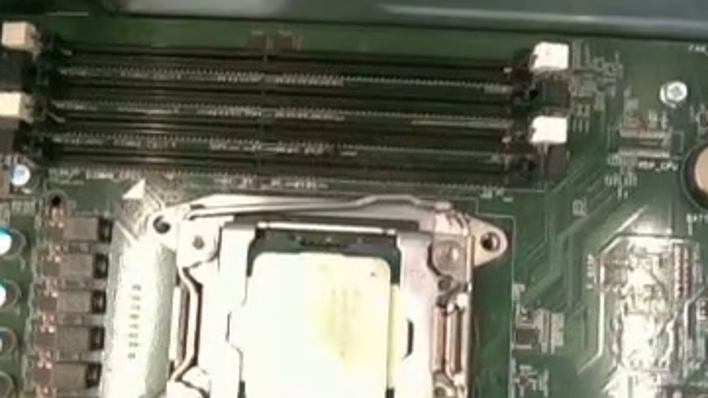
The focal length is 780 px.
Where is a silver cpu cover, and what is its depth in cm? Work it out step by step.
Location: (320, 357)
Opposite edges: (174, 329), (470, 338)
Apparent size = √((470 - 174)² + (338 - 329)²) = 296 px
Real size ≈ 8.2 cm
Depth = focal length × real size / apparent size = 780 × 8.2 / 296 = 21.6 cm
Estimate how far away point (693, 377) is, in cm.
21.8
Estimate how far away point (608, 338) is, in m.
0.219
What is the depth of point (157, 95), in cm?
22.6
